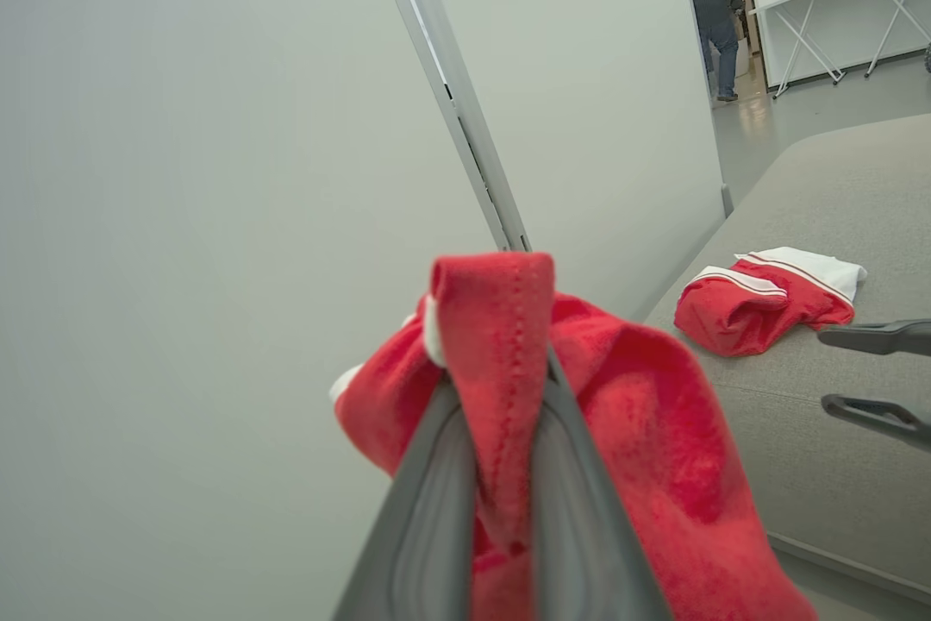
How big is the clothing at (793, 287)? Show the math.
Physical span ~ 23.4 cm
Endpoints: (679, 328), (859, 265)
Span in pixels = sqrt((859 - 679)**2 + (328 - 265)**2) = 191 px
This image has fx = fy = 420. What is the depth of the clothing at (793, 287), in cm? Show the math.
Depth = focal length * physical span / span in pixels = 420 * 23.4 / 191 = 51.5 cm
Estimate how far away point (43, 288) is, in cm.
38.6
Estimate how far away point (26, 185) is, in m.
0.37
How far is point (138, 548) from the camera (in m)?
0.45
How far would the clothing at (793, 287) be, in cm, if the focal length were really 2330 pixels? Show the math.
Depth = focal length * physical span / span in pixels = 2330 * 23.4 / 191 = 285.5 cm
